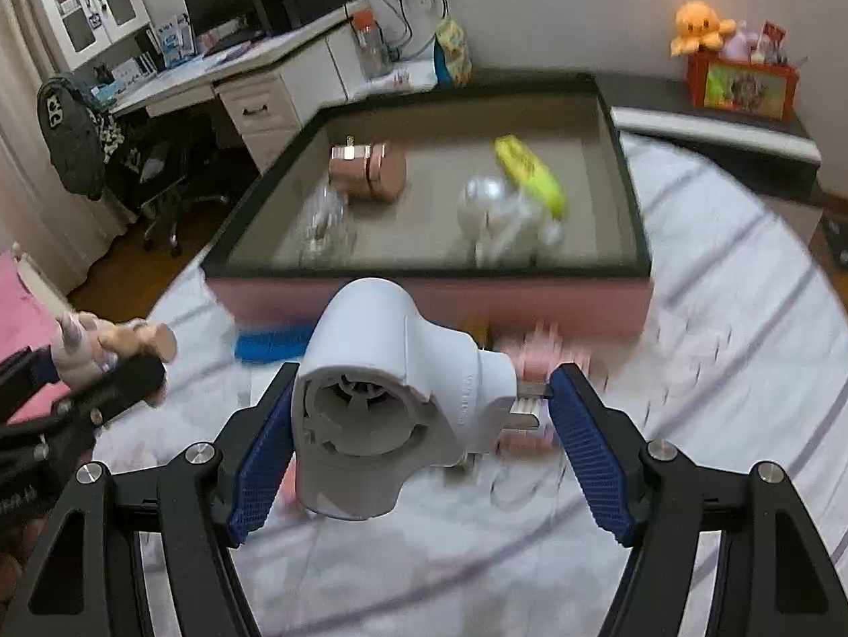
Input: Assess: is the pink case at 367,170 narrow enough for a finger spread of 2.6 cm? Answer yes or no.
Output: No
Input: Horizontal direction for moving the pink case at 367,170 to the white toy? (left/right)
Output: right
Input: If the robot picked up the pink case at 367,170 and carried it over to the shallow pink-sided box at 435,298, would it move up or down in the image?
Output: down
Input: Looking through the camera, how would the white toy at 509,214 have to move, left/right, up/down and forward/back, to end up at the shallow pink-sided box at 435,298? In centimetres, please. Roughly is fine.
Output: 4 left; 4 down; 1 back
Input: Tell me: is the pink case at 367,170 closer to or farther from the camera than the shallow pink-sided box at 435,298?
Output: farther
